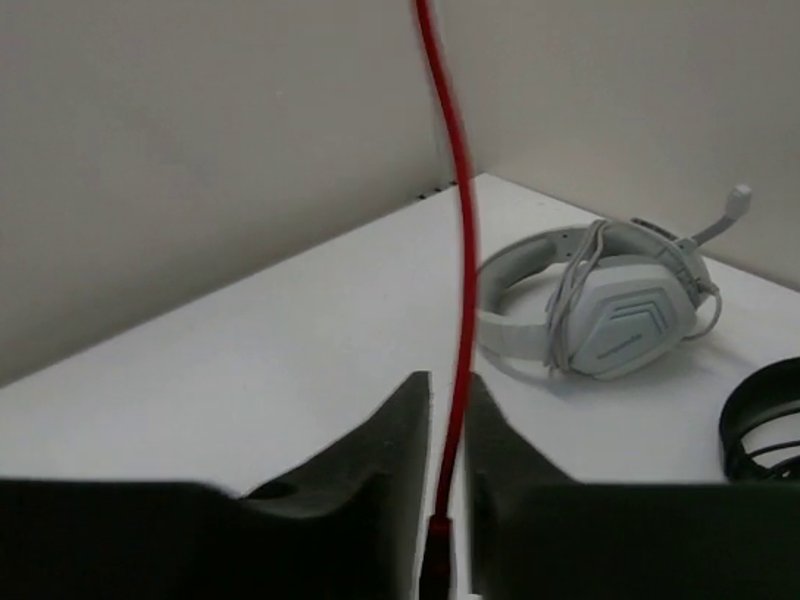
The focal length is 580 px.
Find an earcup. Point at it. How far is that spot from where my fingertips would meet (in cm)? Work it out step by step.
Where the fingertips would meet: pixel (443, 387), depth ≈ 14.9 cm
Earcup: pixel (634, 311), depth ≈ 43.1 cm
Forward = object depth − fingertip depth = 43.1 − 14.9 = 28.2 cm
Right of the fingertips ≈ 13.2 cm
Down from the fingertips ≈ -2.1 cm
Straight-line distance = √(forward² + right² + down²) = √(28.2² + 13.2² + (-2.1)²) = 31.2 cm
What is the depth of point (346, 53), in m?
0.703
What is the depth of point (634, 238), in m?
0.480
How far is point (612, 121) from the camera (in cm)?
62.8
